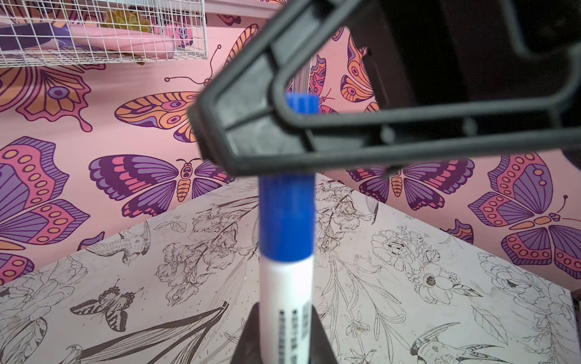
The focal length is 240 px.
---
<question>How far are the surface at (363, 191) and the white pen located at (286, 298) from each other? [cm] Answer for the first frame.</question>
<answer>72.5 centimeters</answer>
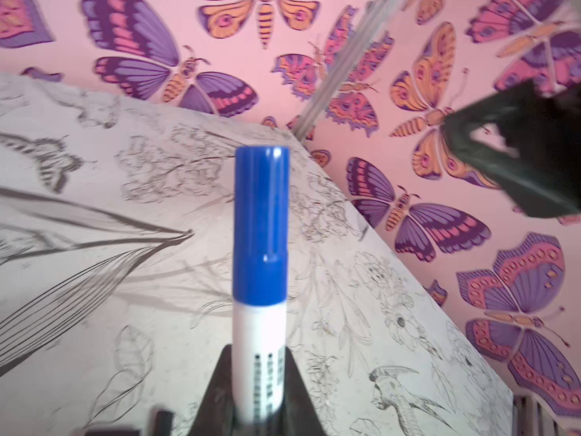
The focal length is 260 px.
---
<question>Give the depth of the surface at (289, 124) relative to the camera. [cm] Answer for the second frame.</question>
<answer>75.5 centimeters</answer>
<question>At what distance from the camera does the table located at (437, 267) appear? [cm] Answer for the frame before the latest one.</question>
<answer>49.0 centimeters</answer>
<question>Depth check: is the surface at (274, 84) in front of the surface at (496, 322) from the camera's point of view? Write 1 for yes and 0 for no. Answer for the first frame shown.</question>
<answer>1</answer>
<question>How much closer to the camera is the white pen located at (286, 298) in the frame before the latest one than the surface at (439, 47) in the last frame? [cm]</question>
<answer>53.4 centimeters</answer>
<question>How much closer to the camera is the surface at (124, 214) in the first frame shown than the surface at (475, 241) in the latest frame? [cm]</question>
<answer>9.2 centimeters</answer>
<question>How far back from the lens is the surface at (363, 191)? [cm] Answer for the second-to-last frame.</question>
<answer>74.8 centimeters</answer>
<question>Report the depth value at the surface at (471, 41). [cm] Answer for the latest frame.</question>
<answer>56.1 centimeters</answer>
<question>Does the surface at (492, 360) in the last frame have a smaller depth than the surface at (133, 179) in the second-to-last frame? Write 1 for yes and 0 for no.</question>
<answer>0</answer>
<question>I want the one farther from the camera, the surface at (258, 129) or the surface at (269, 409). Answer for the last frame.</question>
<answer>The surface at (258, 129)</answer>
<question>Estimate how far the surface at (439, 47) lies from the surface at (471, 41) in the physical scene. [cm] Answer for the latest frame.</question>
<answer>5.4 centimeters</answer>
